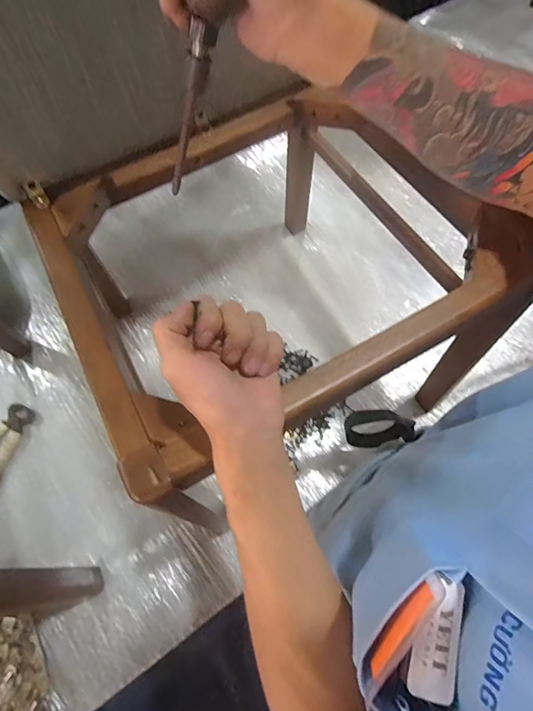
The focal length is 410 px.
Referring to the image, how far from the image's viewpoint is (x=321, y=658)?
260mm

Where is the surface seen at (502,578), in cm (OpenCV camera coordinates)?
(10.8, 10.3, 18.7)

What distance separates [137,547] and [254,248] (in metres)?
0.630

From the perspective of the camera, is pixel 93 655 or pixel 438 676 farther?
pixel 93 655

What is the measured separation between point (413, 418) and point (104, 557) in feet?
1.918

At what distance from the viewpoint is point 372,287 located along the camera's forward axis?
845mm

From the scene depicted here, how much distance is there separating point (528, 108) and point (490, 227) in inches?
4.62

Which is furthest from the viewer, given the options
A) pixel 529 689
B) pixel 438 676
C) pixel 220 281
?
pixel 220 281

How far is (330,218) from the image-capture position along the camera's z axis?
3.009 ft

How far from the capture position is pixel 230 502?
0.276 m

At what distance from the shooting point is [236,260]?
0.891 meters

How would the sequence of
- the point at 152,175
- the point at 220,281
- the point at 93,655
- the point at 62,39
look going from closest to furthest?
the point at 62,39, the point at 152,175, the point at 93,655, the point at 220,281

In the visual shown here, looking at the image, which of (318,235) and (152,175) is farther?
(318,235)

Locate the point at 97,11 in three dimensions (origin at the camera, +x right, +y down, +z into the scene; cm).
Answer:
(-14.4, -29.4, 34.8)

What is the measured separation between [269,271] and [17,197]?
0.520 m

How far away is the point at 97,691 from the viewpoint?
605mm

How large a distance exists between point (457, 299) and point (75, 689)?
750mm

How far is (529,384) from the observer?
32.9 centimetres

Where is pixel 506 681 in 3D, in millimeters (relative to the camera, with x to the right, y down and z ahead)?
(101, 137, 171)

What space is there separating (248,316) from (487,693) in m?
0.242

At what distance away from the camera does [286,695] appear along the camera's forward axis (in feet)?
0.853

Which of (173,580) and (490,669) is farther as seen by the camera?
(173,580)

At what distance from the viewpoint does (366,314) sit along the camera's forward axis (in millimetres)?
822
